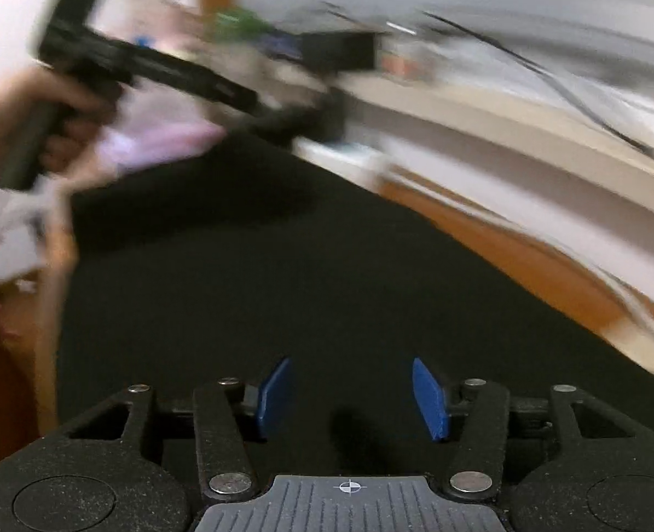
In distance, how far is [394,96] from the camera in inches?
15.53

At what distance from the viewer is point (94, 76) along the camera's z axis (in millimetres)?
222

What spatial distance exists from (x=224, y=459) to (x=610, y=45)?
407mm

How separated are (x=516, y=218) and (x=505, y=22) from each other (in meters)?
0.21

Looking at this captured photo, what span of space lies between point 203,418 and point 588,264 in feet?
1.09

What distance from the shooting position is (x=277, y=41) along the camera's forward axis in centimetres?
58.8

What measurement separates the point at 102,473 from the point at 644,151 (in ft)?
1.15

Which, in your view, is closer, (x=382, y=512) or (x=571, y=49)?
(x=382, y=512)

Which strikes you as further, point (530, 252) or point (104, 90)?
point (530, 252)

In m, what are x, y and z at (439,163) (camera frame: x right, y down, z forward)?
(0.123, -0.113, 0.428)

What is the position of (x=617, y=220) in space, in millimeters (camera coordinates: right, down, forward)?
(236, -37, 271)

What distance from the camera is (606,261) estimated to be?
288mm

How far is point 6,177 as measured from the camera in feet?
0.72

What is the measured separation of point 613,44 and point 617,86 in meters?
0.04

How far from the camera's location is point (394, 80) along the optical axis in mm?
407

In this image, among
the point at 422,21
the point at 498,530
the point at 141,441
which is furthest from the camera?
the point at 422,21

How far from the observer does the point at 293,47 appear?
0.50 m

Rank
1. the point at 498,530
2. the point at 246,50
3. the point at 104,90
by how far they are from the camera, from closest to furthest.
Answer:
1. the point at 498,530
2. the point at 104,90
3. the point at 246,50

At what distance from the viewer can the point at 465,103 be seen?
1.068 ft

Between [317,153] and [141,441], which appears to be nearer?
[141,441]

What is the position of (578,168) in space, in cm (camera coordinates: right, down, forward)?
(18.1, -7.1, 25.0)

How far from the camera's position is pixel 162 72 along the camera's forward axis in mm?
220

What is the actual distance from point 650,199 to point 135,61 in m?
0.34
